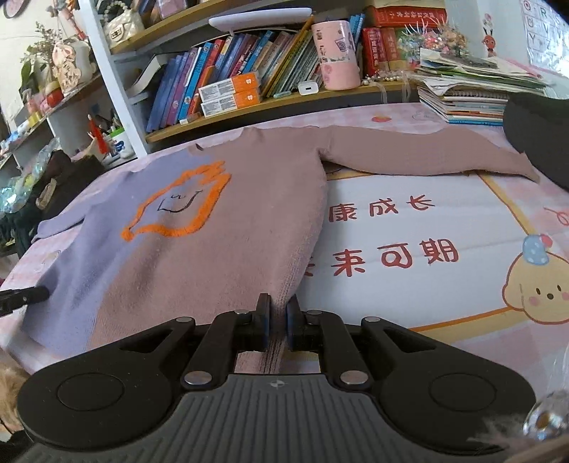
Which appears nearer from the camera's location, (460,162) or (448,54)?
(460,162)

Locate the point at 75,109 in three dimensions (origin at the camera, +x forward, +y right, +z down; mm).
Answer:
(771, -830, -530)

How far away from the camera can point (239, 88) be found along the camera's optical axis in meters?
0.56

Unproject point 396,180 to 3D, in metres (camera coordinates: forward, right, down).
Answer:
(0.261, 0.131, -0.061)

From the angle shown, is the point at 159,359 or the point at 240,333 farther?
the point at 240,333

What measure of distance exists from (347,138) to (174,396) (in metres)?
0.34

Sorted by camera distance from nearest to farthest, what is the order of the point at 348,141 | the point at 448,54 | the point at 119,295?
the point at 119,295 → the point at 348,141 → the point at 448,54

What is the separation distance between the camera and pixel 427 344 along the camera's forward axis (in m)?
0.07

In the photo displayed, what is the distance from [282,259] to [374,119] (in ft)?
1.30

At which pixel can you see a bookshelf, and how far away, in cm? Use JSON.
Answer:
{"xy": [237, 114], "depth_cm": 59.8}

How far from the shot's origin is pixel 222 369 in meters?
0.06

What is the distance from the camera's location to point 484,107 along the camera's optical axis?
0.31m

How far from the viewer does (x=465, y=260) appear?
16.0 centimetres

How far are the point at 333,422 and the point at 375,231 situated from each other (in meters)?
0.19

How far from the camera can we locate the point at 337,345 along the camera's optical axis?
71 millimetres

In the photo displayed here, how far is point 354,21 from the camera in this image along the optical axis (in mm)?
468

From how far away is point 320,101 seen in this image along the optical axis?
0.56 metres

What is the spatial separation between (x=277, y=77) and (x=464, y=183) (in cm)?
52.9
